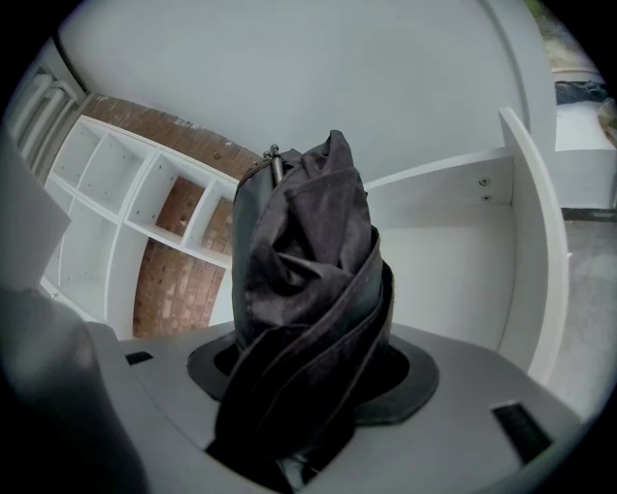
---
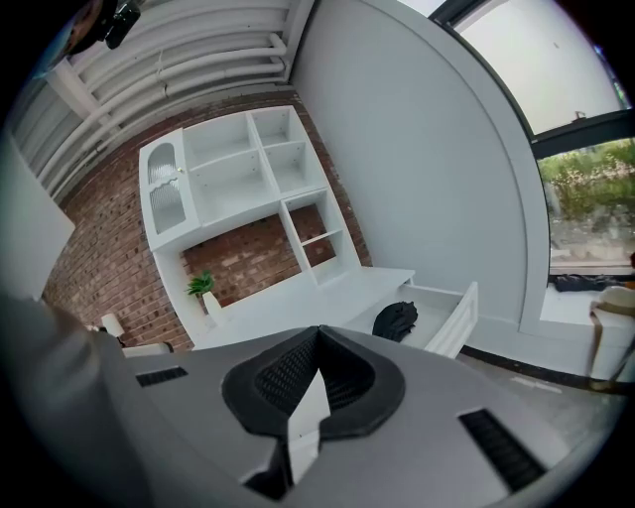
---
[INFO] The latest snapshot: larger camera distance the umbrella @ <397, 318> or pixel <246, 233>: Pixel <246, 233>.
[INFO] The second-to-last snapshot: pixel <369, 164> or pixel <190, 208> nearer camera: Pixel <369, 164>.
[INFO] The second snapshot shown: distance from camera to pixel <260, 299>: 92cm.
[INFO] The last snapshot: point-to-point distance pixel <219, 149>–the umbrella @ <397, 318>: 144cm.
